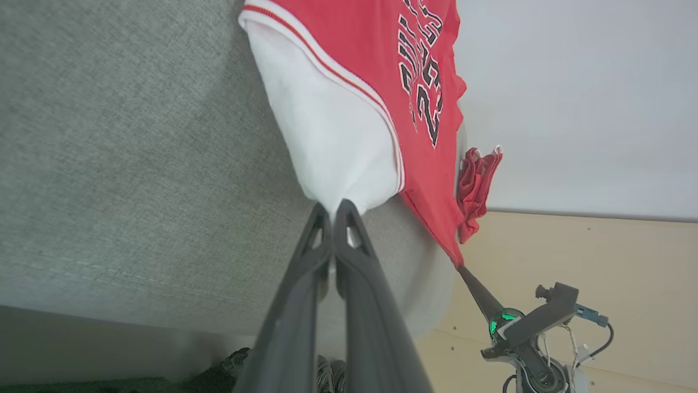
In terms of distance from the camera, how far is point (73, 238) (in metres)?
0.110

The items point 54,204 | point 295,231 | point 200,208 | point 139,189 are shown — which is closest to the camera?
point 54,204

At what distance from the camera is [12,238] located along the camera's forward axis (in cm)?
9.4

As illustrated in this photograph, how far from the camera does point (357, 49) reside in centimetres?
20.2

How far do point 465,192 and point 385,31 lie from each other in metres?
0.398

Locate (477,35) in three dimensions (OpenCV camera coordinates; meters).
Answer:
(0.281, -0.352, 0.676)

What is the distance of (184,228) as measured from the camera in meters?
0.147

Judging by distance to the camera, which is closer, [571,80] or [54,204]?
[54,204]

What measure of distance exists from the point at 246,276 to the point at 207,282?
27mm

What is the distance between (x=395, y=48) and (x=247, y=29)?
0.150 m

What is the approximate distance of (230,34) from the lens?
6.06 inches

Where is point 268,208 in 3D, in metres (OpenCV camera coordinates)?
(-0.051, 0.007, 0.188)

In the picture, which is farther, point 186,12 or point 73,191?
point 186,12

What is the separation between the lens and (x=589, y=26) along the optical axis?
589 mm

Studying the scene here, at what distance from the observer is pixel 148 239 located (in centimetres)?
13.4

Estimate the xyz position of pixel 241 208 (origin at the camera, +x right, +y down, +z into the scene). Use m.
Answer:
(-0.062, 0.007, 0.172)

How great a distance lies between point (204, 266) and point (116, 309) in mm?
45

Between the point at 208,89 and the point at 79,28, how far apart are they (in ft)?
0.178

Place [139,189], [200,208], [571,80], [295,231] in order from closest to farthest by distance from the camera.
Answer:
[139,189], [200,208], [295,231], [571,80]

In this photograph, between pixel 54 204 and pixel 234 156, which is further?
pixel 234 156

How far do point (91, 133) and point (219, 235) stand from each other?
0.078 meters

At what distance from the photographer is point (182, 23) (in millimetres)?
133

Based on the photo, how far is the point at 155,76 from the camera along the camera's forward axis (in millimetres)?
126
